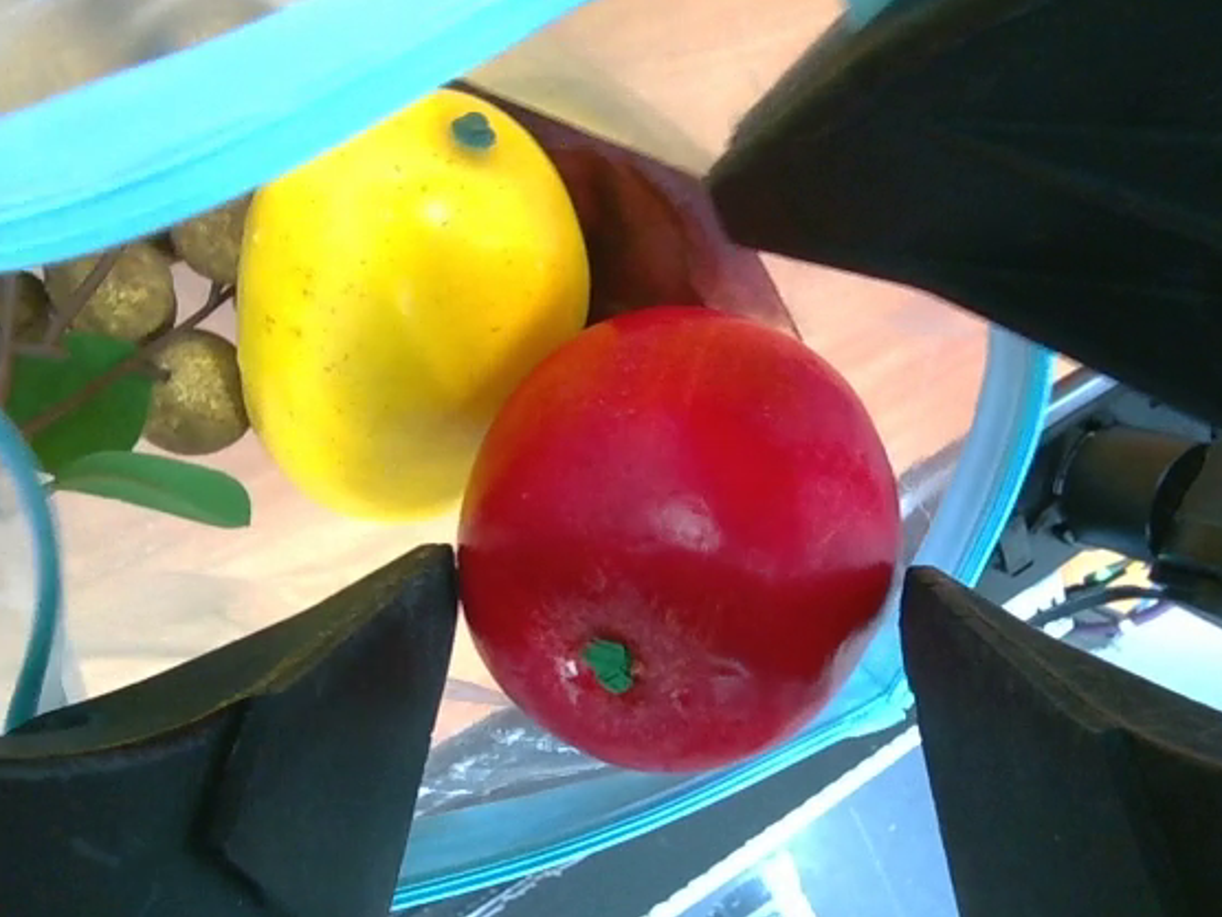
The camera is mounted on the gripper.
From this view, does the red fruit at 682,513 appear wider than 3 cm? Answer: Yep.
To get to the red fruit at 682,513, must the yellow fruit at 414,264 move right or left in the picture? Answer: right
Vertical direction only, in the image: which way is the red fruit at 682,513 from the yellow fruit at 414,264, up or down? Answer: down
